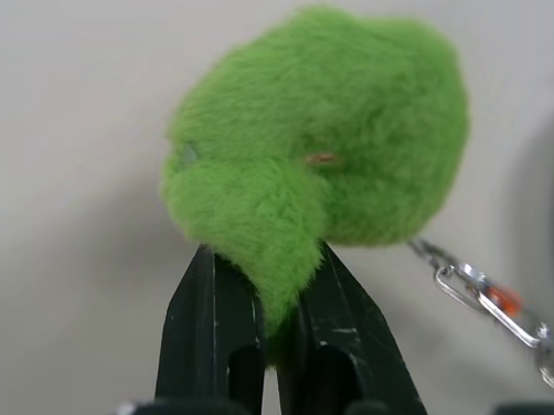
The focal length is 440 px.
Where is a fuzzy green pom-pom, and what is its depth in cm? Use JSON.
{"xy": [323, 130], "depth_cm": 7.1}
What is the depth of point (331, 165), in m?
0.07
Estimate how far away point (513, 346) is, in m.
0.10
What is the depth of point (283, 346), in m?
0.07
